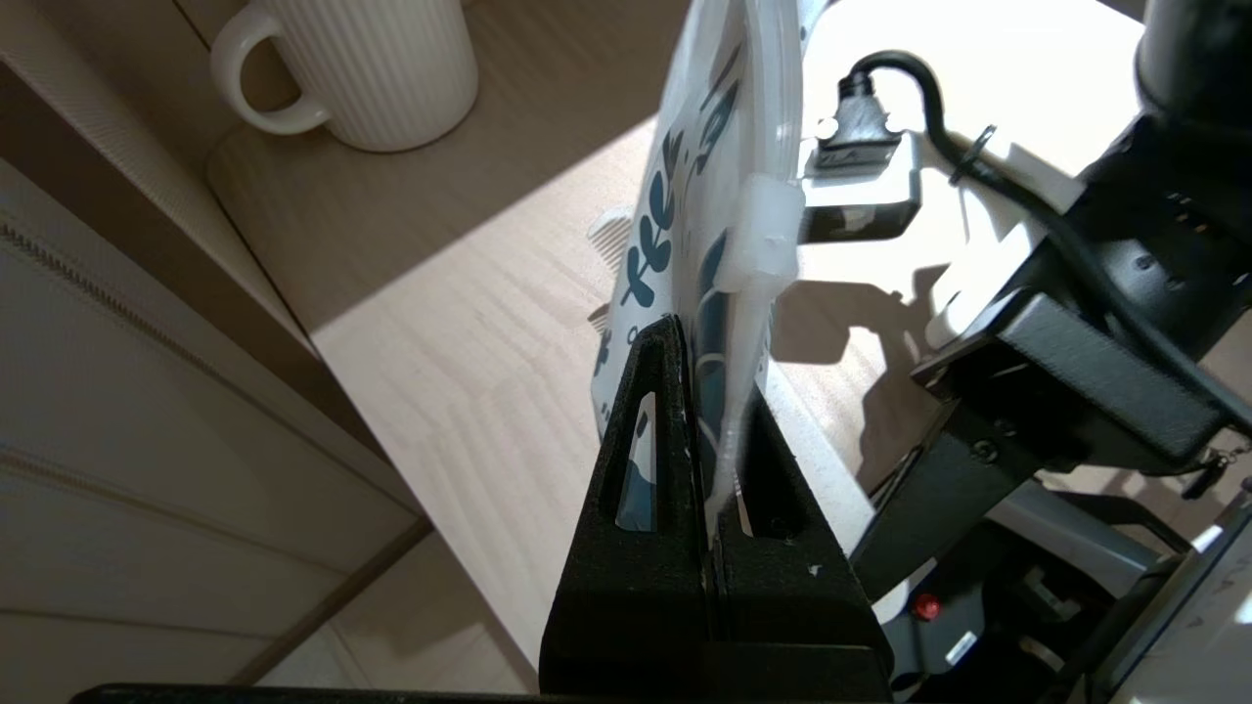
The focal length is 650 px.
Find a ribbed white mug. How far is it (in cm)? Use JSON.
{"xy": [376, 55], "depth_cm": 30.0}
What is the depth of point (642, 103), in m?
0.341
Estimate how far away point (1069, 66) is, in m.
0.341
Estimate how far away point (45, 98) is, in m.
0.160
